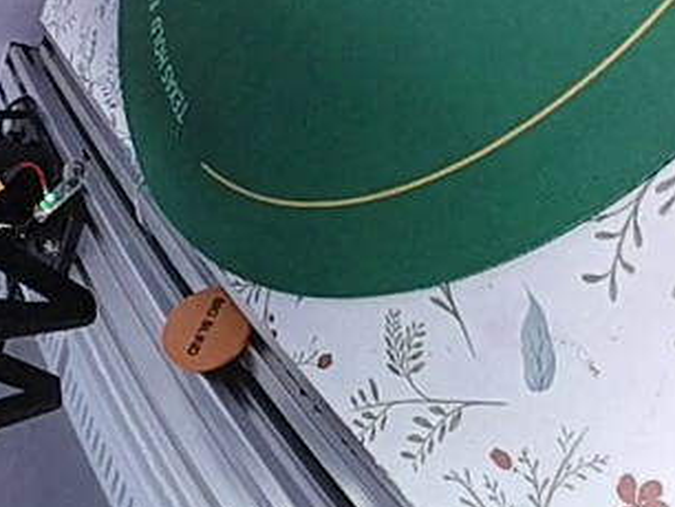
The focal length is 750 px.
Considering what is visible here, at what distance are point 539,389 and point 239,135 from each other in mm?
190

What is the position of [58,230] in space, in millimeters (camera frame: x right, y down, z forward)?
(-191, -15, 492)

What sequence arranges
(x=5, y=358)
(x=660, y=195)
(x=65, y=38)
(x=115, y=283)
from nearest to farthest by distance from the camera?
(x=660, y=195) → (x=5, y=358) → (x=115, y=283) → (x=65, y=38)

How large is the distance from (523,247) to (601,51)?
0.209 feet

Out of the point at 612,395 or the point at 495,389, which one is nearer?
the point at 612,395

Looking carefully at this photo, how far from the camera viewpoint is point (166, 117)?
1.310 ft

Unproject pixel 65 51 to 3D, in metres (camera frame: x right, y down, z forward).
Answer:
(-0.217, -0.155, 0.554)

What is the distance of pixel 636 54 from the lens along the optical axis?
19.8cm

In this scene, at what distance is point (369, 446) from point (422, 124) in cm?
11.6

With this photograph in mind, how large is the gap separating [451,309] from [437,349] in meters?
0.014

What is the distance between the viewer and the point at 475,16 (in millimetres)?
245

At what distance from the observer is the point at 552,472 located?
209mm

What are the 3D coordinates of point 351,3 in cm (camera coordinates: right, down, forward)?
(0.4, -10.1, 29.3)

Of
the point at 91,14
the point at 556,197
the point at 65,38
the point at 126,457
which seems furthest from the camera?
the point at 65,38

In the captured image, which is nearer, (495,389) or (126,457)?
(495,389)

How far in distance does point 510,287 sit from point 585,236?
30 mm

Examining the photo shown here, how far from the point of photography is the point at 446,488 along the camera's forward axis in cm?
23.7

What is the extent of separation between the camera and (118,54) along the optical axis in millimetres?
464

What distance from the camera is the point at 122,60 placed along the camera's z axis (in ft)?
1.498

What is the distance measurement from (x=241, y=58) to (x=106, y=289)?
17.2 centimetres

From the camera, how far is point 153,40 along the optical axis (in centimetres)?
42.7

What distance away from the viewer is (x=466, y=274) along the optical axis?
23.8 centimetres
